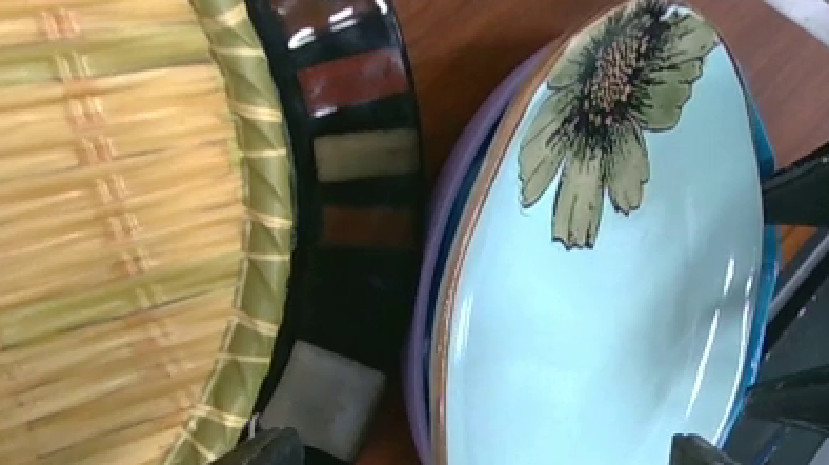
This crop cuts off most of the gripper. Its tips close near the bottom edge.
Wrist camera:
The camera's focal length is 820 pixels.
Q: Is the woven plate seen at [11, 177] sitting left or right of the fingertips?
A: left
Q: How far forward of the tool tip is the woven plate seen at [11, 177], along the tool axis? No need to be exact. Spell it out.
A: three centimetres
